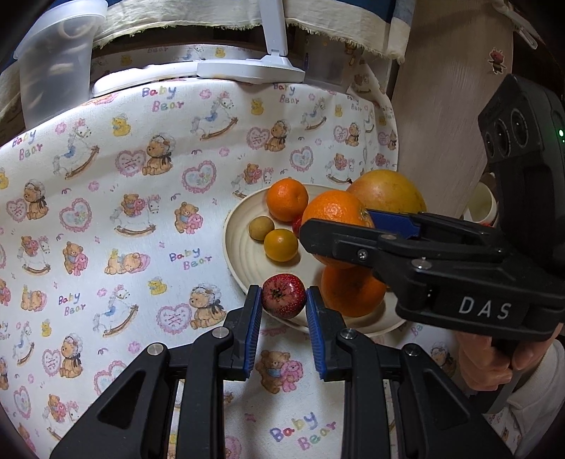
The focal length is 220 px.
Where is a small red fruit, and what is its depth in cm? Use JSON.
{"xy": [283, 295], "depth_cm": 11.4}
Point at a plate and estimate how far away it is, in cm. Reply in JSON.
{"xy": [250, 267], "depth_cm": 17.9}
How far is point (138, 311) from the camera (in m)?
0.136
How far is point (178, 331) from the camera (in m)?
0.133
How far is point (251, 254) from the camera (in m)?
0.192
